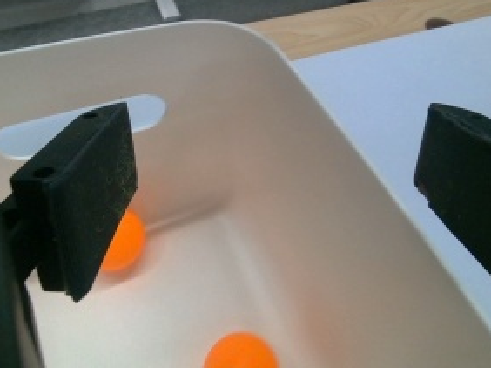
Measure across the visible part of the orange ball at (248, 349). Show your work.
Physical span ≈ 3.5 cm
Edges: (211, 349), (270, 349)
Span in pixels = 270 − 211 = 59 px
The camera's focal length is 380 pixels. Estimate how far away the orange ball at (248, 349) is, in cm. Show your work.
Distance from the camera = focal length × physical span / span in pixels = 380 × 3.5 / 59 = 22.5 cm
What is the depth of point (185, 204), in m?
0.27
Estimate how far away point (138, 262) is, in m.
0.26
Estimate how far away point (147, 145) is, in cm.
21.5
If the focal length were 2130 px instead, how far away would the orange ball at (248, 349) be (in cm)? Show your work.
Distance from the camera = focal length × physical span / span in pixels = 2130 × 3.5 / 59 = 126.4 cm
